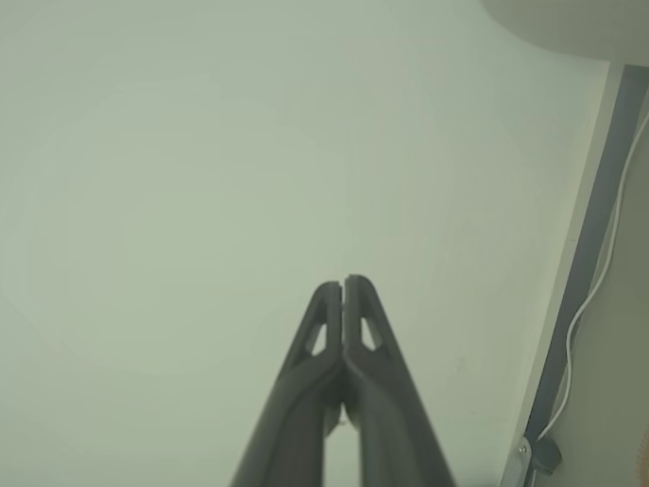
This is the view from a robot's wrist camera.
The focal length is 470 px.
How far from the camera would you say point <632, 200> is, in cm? 69.4
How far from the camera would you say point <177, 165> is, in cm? 65.5
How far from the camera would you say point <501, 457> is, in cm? 99.7
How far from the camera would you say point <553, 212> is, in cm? 74.6
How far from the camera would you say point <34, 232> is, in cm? 67.3
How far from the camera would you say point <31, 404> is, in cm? 80.3
